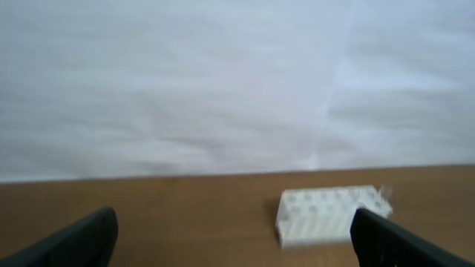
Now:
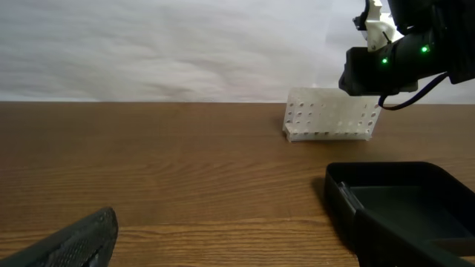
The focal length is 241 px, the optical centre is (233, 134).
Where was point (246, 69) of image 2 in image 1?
[238, 144]
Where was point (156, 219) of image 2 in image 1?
out of view
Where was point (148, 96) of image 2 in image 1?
[132, 169]
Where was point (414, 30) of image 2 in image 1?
moved
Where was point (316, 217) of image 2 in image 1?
out of view
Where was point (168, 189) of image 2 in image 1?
out of view
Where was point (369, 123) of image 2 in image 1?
hidden
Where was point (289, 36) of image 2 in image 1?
[287, 112]
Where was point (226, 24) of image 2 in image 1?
[215, 102]
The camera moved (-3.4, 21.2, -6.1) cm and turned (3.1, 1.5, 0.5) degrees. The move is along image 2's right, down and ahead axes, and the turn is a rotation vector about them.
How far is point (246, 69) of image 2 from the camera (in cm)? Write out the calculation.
Match in image 1: (238, 144)
Lens distortion: small
With the camera's turn undone = (238, 144) rotated by (-3.1, -1.5, -0.5) degrees = (232, 157)
Parallax in y = 157 − 69 = 88 px
Pixels from centre = 157 − 134 = 23 px
Depth = (focal length × move down − pixels from centre × move ahead) ÷ parallax = (241 × 21.2 − 23 × (-6.1)) ÷ 88 = (5109.2 − (-140.3)) ÷ 88 = 5249.5 ÷ 88 = 59.7 cm
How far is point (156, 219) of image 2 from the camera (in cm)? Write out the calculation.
Match in image 1: out of view, so can't triangulate
Depth ≈ 30.1 cm
